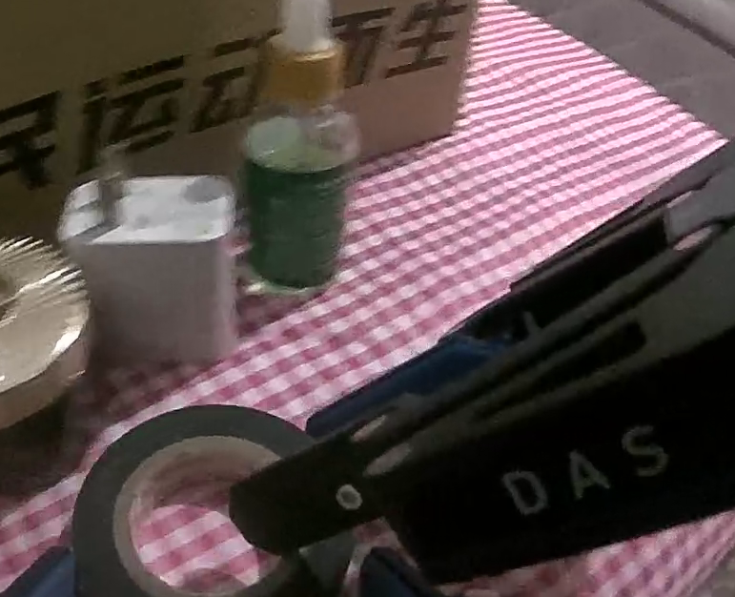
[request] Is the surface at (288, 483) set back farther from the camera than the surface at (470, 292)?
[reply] Nope
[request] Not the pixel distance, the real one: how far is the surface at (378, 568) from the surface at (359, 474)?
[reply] 29 millimetres
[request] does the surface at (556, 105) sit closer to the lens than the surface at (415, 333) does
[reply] Nope
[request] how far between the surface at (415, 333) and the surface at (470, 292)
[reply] 28 millimetres
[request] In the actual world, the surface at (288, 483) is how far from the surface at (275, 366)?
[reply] 83 millimetres
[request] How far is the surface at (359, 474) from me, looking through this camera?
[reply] 108 millimetres
